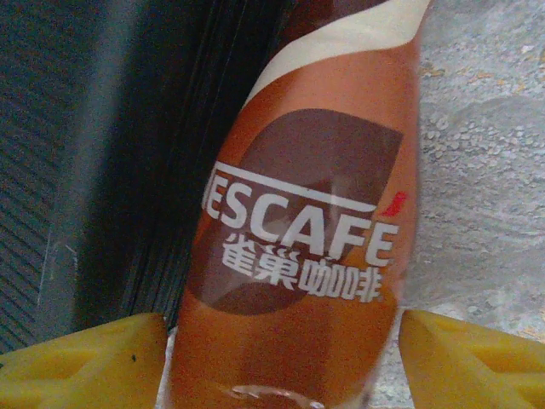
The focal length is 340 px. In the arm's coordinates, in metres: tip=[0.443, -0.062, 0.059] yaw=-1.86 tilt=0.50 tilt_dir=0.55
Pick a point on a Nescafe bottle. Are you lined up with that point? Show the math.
Nescafe bottle: at (306, 256)
Spot straight below the gripper: (281, 330)
Gap right in the image ≈ 0.012 m
Gap up in the image ≈ 0.027 m
Image right, in the arm's axes = (cos(yaw), sin(yaw)) = (cos(-1.86), sin(-1.86)) = (-0.285, -0.958)
Image up, in the arm's axes = (-sin(yaw), cos(yaw)) = (0.958, -0.285)
Move = gap right * image right + gap up * image up = 0.012 * (-0.285, -0.958) + 0.027 * (0.958, -0.285) = (0.022, -0.019) m
New position = tip + move = (0.443, -0.062) + (0.022, -0.019) = (0.465, -0.081) m
Length of the move = sqrt(0.022^2 + (-0.019)^2) = 0.029 m
Lined up (within 0.02 m)? 0.029 >= 0.02, so no
